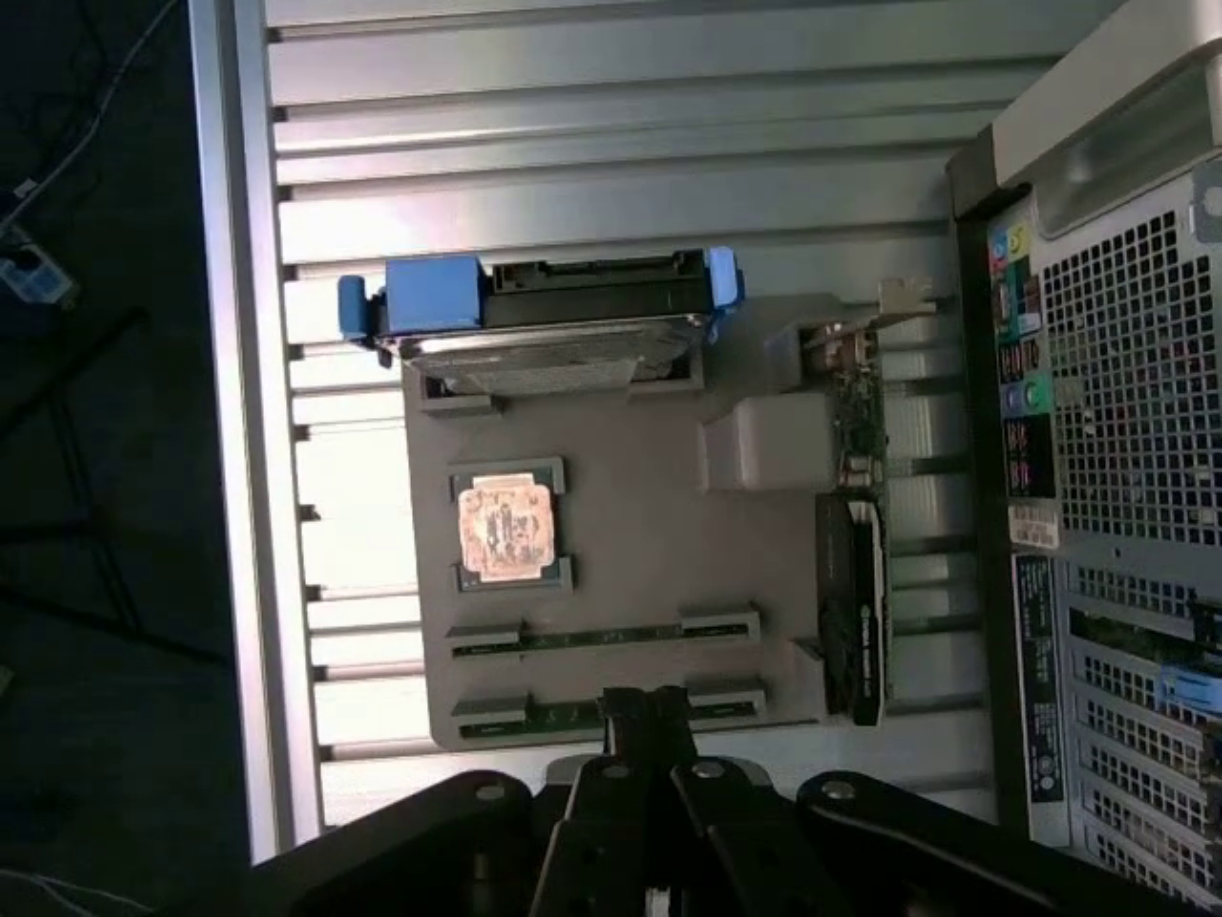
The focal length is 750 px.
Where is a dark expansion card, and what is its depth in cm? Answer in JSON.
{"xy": [856, 575], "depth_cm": 29.3}
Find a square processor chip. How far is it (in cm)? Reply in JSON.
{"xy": [508, 528], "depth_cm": 35.0}
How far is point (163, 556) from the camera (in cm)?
117.3
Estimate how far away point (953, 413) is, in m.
0.375
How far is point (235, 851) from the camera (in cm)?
118.9
